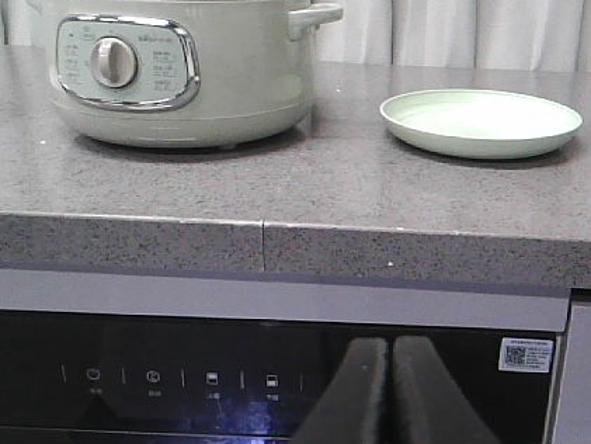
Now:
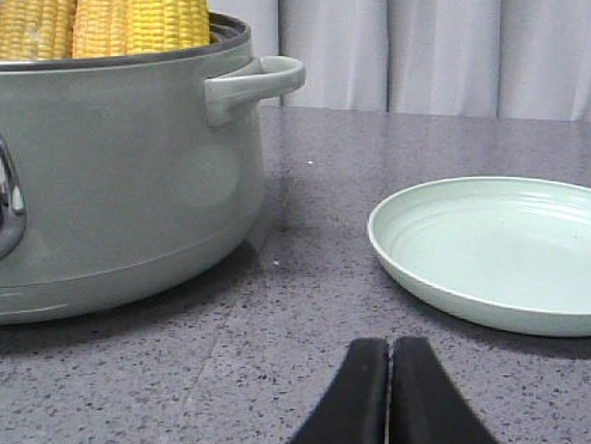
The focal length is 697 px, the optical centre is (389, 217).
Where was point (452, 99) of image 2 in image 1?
[440, 54]
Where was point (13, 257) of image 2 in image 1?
[193, 103]
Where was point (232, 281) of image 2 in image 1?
[298, 140]
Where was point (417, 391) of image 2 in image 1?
on the gripper
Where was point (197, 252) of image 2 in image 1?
[282, 113]
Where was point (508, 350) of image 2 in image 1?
[461, 165]
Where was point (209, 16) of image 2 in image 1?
out of view
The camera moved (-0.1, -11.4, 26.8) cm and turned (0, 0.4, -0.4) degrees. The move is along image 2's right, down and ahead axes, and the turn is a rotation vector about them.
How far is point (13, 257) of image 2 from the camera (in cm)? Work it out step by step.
Match in image 1: (193, 103)
Lens distortion: small
With the camera's turn undone = (193, 103) rotated by (0, -0.4, 0.4) degrees = (189, 101)
Parallax in x = 189 - 13 = 176 px
Pixels from centre = 189 - 389 = -200 px
Depth = (focal length * move right - pixels from centre * move ahead) / parallax = (697 * (-0.1) - (-200) * 26.8) / 176 = (-69.7 - (-5360)) / 176 = 5290.3 / 176 = 30.1 cm
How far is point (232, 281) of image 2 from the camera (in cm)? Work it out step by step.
Match in image 1: (298, 140)
Lens distortion: small
With the camera's turn undone = (298, 140) rotated by (0, -0.4, 0.4) degrees = (294, 139)
Parallax in y = 139 - 281 = -142 px
Pixels from centre = 139 - 217 = -78 px
Depth = (focal length * move down - pixels from centre * move ahead) / parallax = (697 * (-11.4) - (-78) * 26.8) / (-142) = (-7945.8 - (-2090.4)) / (-142) = -5855.4 / (-142) = 41.2 cm
